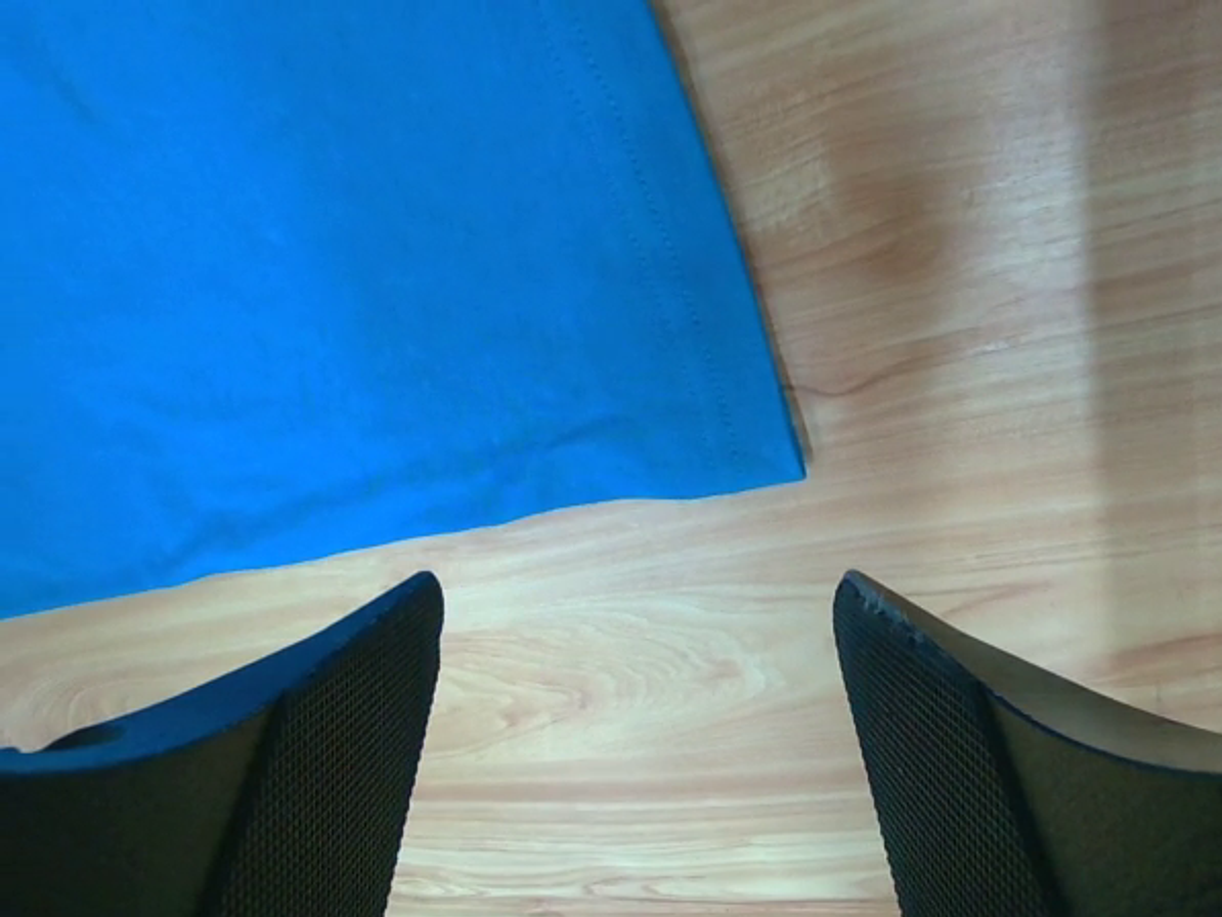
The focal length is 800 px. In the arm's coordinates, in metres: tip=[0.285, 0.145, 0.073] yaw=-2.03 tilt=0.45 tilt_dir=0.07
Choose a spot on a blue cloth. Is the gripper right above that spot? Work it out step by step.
Blue cloth: at (365, 275)
Spot straight below the gripper: (694, 471)
Error right in the image ~ -0.083 m
Error up in the image ~ 0.044 m
Image right, in the arm's axes = (cos(yaw), sin(yaw)) = (cos(-2.03), sin(-2.03)) = (-0.443, -0.896)
Image up, in the arm's axes = (-sin(yaw), cos(yaw)) = (0.896, -0.443)
Move = error right * image right + error up * image up = -0.083 * (-0.443, -0.896) + 0.044 * (0.896, -0.443) = (0.076, 0.055) m
Goal = tip + move = (0.285, 0.145) + (0.076, 0.055) = (0.361, 0.200) m
Distance to move = sqrt(0.076**2 + 0.055**2) = 0.094 m
Lined up (within 0.02 m)? 0.094 >= 0.02, so no
